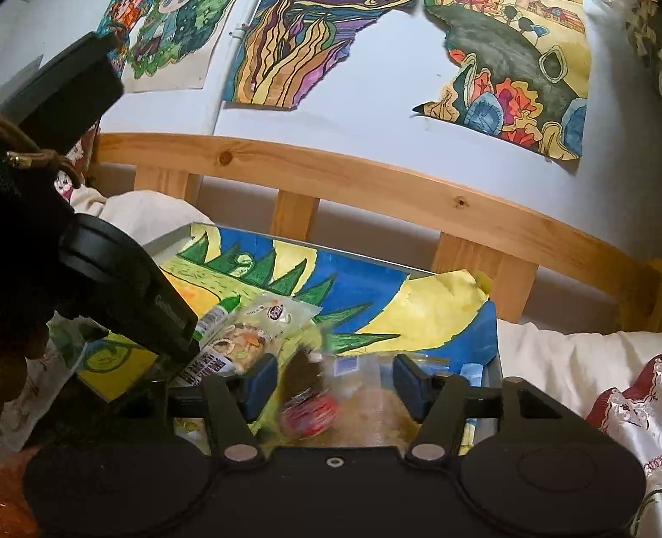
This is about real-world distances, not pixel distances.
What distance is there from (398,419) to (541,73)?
45.2 cm

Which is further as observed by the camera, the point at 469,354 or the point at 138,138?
the point at 138,138

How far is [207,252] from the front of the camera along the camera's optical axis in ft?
1.169

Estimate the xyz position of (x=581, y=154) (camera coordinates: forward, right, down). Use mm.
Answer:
(306, 330, -157)

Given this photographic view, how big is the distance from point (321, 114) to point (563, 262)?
1.152 feet

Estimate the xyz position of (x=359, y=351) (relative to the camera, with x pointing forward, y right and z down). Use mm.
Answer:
(244, 22, 64)

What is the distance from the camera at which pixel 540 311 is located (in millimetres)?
302

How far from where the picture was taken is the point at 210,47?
16.28 inches

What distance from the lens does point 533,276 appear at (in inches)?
11.56

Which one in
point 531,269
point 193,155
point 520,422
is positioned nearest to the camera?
point 520,422

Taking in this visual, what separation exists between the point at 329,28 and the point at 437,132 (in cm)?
22.2

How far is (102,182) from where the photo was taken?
449 mm

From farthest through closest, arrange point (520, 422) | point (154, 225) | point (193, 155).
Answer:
point (193, 155), point (154, 225), point (520, 422)

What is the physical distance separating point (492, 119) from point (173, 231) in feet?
1.378

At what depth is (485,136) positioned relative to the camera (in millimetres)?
344

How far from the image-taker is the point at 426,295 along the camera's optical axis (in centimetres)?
29.7

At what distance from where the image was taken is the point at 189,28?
418 mm

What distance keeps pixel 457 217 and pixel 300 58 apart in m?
0.314

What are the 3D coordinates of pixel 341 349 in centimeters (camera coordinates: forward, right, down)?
(24.4, 0.8, 6.2)

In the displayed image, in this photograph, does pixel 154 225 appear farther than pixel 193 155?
No

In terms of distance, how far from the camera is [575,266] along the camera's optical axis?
10.90 inches

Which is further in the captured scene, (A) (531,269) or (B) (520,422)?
(A) (531,269)

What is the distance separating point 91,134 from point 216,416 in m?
0.582
